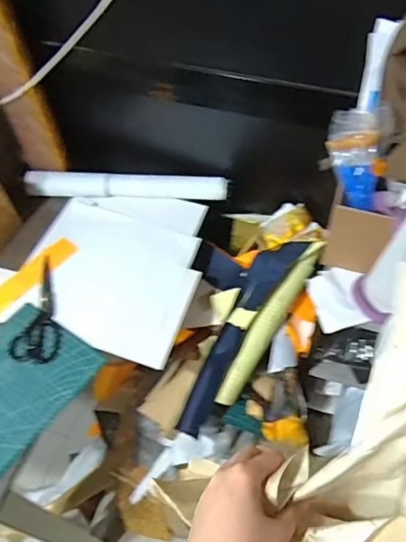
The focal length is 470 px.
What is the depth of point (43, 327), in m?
0.893
